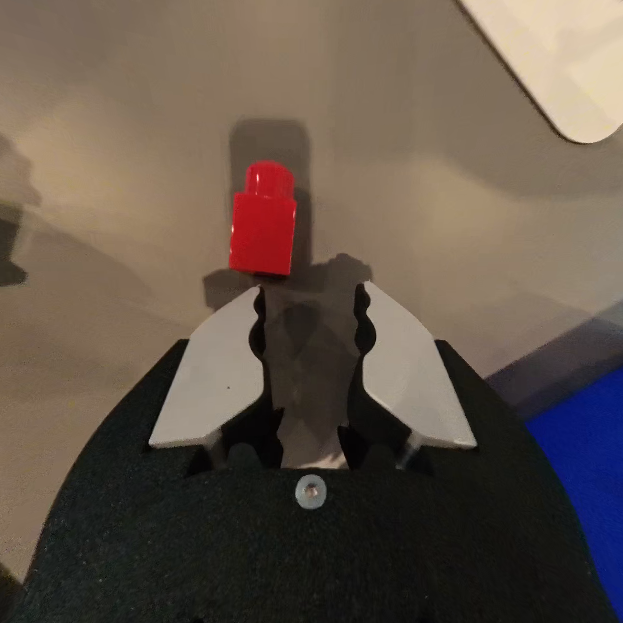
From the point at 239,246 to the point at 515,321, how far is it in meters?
0.192

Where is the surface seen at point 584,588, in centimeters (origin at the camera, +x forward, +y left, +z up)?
(4.1, -4.3, -4.3)

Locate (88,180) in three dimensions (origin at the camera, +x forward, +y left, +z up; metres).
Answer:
(0.149, 0.127, 0.075)

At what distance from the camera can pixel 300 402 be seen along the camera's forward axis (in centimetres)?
17.5

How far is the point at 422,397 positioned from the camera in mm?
71

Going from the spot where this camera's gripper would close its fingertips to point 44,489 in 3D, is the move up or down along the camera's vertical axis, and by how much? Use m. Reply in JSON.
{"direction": "down", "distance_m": 0.121}

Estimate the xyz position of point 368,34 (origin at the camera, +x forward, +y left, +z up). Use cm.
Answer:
(15.5, -3.4, 16.5)

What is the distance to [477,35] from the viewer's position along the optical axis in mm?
162

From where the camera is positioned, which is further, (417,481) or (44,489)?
(44,489)

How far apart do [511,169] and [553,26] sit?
8.6 centimetres

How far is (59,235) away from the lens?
0.494 ft

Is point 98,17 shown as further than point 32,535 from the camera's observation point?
No

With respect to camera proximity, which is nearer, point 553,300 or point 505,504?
point 505,504

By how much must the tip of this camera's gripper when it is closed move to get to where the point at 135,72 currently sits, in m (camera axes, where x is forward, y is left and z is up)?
(0.003, 0.098, 0.123)

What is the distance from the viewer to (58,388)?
15.9cm

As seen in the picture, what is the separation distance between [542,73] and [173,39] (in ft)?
0.732

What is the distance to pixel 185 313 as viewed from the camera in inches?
6.39

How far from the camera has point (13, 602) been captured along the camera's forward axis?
0.551 ft

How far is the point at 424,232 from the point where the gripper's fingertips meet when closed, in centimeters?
9.0

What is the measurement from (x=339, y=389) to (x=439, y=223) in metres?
0.129

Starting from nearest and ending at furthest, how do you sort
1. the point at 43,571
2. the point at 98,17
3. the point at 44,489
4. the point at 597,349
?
the point at 43,571, the point at 98,17, the point at 44,489, the point at 597,349

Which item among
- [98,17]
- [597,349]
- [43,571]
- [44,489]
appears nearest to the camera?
[43,571]

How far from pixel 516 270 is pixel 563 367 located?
82 millimetres

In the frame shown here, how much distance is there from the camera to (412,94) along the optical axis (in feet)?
0.531

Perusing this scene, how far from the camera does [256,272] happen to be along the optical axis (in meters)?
0.138

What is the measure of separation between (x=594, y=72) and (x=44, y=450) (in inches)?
16.57

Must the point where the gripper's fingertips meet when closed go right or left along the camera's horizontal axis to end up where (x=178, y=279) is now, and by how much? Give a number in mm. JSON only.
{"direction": "left", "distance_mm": 81}
